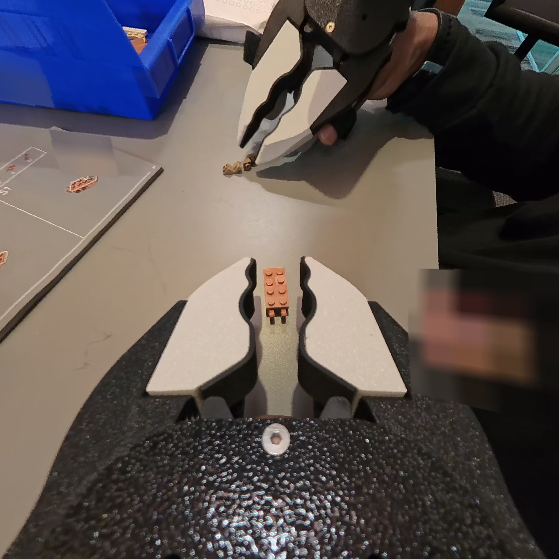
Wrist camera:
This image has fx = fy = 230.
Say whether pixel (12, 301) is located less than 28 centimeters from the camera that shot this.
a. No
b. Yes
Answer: b
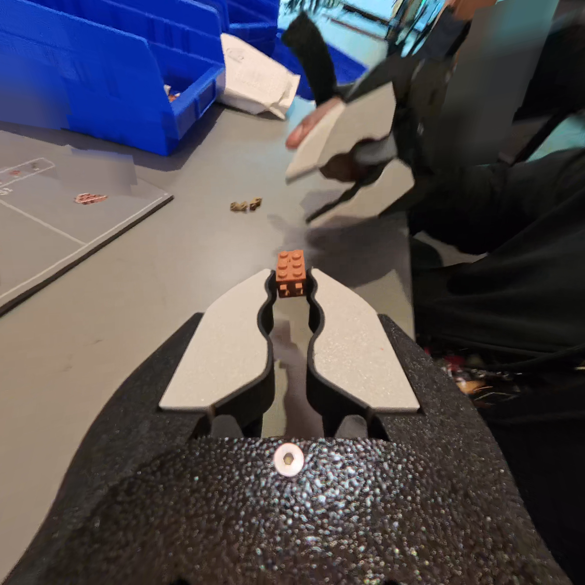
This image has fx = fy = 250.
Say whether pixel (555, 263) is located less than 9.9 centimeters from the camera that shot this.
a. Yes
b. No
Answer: b
